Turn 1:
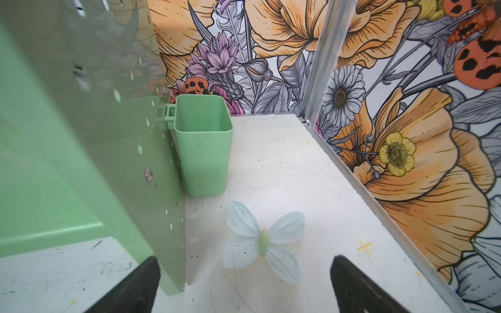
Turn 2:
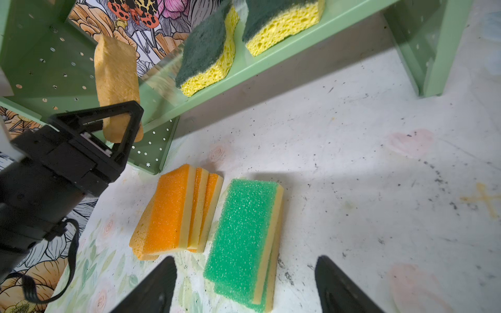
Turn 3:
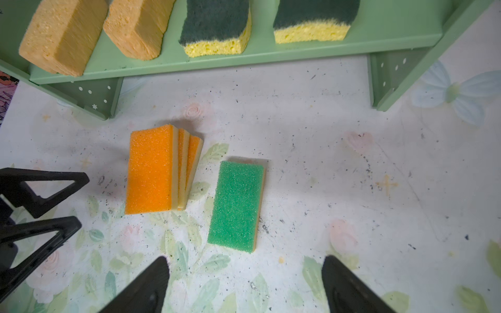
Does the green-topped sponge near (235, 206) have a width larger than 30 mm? yep
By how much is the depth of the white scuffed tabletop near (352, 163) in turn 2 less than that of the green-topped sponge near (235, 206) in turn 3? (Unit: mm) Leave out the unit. 32
